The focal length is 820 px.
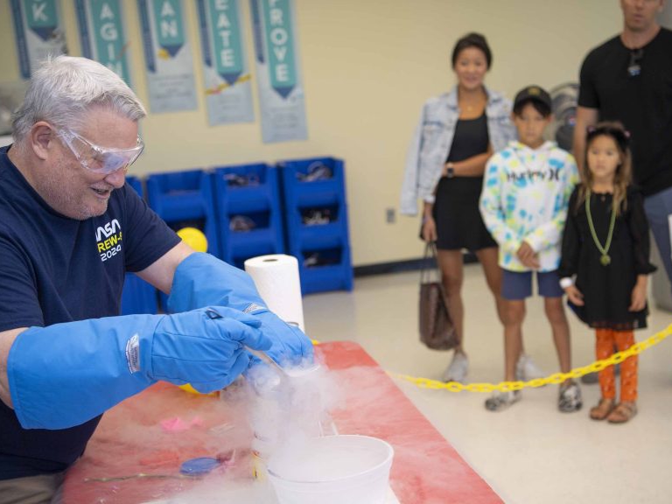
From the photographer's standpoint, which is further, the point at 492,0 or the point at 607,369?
the point at 492,0

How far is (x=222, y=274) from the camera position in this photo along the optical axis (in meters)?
1.71

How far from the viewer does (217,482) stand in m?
1.48

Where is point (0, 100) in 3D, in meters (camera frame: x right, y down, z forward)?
(-2.13, -0.96, 5.25)

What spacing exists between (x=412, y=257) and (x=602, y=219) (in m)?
3.06

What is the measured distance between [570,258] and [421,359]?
1.17 m

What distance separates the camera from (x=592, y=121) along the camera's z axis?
3.54 m

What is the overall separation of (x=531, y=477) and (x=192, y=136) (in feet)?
12.0

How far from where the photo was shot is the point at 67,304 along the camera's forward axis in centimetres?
154

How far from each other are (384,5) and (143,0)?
166 centimetres

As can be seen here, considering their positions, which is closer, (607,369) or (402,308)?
(607,369)

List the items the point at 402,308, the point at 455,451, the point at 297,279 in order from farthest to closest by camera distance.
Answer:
the point at 402,308 → the point at 297,279 → the point at 455,451

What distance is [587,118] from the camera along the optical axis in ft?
11.6

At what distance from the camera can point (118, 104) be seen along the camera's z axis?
1435mm

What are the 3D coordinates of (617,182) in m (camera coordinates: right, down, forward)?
(1.11, -0.27, 3.20)

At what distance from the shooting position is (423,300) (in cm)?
364

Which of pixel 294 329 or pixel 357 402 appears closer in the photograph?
pixel 294 329

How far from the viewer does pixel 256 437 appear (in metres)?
1.43

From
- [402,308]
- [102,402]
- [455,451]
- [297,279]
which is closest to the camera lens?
[102,402]

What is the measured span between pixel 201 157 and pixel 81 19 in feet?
3.88

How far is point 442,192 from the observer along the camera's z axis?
3.74 meters

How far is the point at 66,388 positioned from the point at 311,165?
181 inches

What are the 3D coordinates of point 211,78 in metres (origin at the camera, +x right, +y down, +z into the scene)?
(-0.86, -1.20, 5.68)
